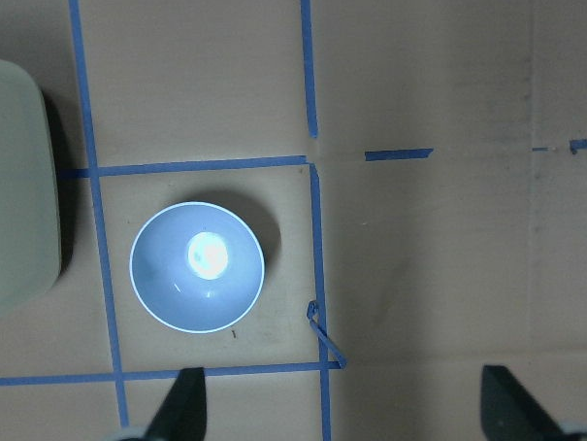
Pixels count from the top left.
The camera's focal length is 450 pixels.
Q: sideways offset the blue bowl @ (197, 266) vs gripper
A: 5.5 inches to the left
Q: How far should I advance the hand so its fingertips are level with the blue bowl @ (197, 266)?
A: 13.5 inches
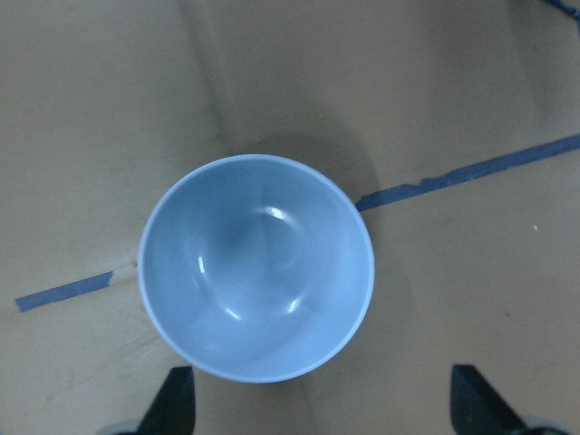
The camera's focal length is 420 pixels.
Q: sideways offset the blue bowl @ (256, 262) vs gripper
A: 1.5 inches to the left
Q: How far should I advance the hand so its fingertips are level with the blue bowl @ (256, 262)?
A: 5.1 inches
